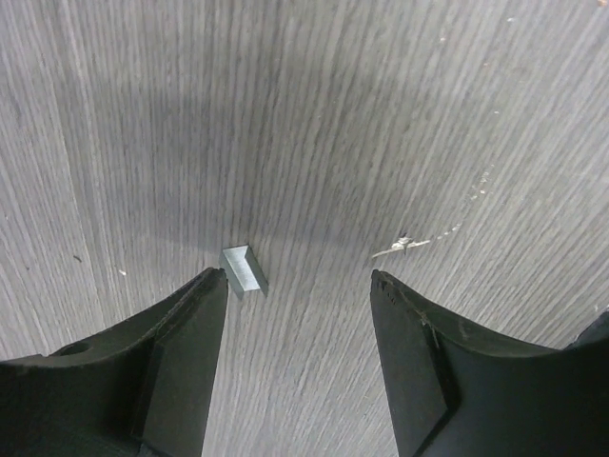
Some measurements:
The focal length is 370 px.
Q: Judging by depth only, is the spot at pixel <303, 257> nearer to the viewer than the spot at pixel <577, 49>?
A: no
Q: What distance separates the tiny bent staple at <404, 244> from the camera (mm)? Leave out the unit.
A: 149
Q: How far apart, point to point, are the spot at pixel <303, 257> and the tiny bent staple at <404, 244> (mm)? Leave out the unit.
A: 42
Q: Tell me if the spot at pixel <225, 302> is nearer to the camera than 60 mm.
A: no
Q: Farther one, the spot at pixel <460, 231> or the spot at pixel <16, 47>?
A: spot at pixel <460, 231>
